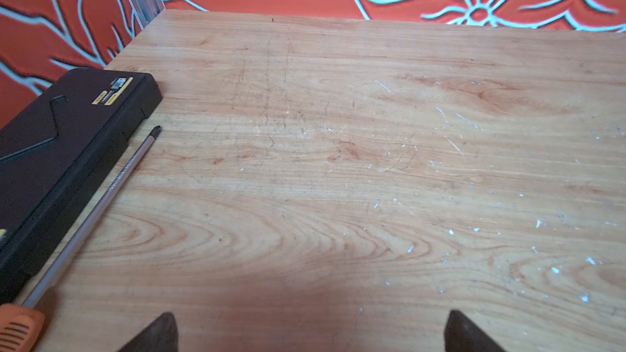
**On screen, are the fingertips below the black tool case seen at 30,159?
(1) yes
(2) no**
1

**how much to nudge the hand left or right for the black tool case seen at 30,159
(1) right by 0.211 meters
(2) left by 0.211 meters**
2

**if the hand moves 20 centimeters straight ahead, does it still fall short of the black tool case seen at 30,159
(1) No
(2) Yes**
1

